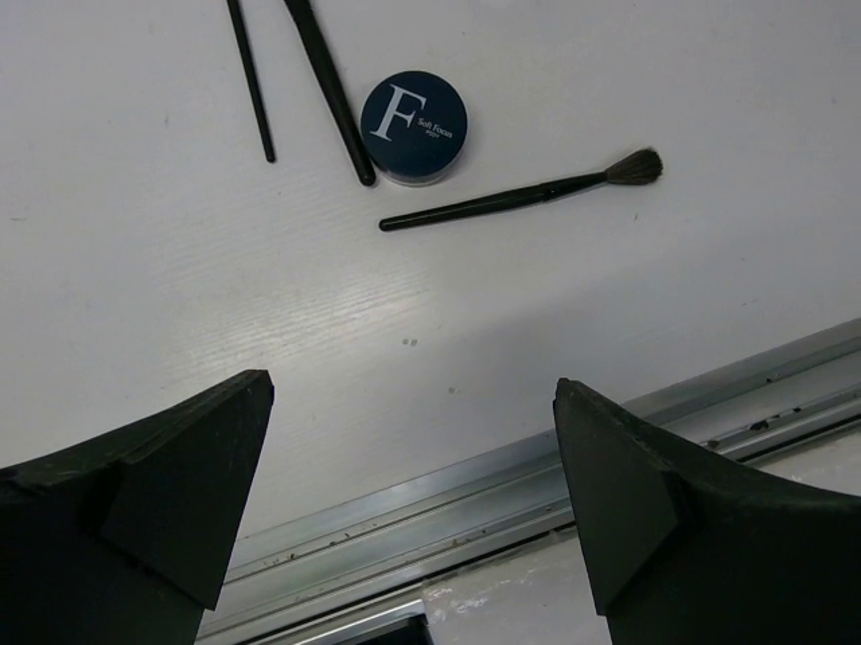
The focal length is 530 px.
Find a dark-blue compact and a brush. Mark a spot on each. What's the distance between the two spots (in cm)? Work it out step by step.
Dark-blue compact: pixel (413, 124), depth ~ 31.0 cm
Brush: pixel (525, 198), depth ~ 32.8 cm
Difference in the image plane ~ 7.9 cm
Depth difference = 32.8 - 31.0 = 1.8 cm
Straight-line distance = sqrt(difference in the image plane**2 + depth difference**2) = sqrt(7.9**2 + 1.8**2) = 8.1 cm
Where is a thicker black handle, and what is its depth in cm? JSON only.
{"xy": [328, 88], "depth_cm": 32.8}
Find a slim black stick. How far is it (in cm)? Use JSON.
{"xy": [250, 81], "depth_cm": 33.3}
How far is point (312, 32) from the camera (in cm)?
32.9
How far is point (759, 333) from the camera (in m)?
0.334
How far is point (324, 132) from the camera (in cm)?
33.5
